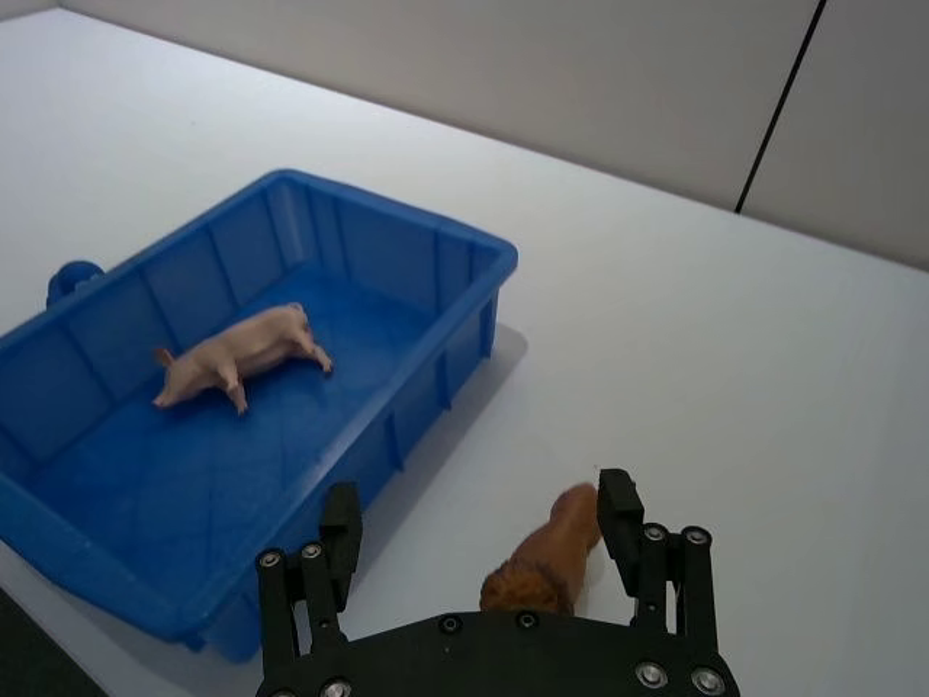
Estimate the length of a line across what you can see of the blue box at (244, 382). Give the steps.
Real span ≈ 18.0 cm
Edge pixels: (107, 274), (378, 489)
Span in pixels = √((378 - 107)² + (489 - 274)²) = 346 px
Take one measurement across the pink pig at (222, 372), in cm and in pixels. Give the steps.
Real span ≈ 8.8 cm
Edge pixels: (157, 396), (312, 340)
Span in pixels = √((312 - 157)² + (396 - 340)²) = 165 px
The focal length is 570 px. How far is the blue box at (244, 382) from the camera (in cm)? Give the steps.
Distance from the camera = focal length · real span / span in pixels = 570 · 18.0 / 346 = 29.7 cm
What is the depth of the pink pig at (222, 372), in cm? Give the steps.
Distance from the camera = focal length · real span / span in pixels = 570 · 8.8 / 165 = 30.4 cm
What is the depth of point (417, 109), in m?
0.59
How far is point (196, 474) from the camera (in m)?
0.29
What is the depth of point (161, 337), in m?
0.33
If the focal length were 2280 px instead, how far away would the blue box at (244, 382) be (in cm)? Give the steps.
Distance from the camera = focal length · real span / span in pixels = 2280 · 18.0 / 346 = 118.6 cm
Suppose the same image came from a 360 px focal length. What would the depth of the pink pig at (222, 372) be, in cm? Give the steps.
Distance from the camera = focal length · real span / span in pixels = 360 · 8.8 / 165 = 19.2 cm
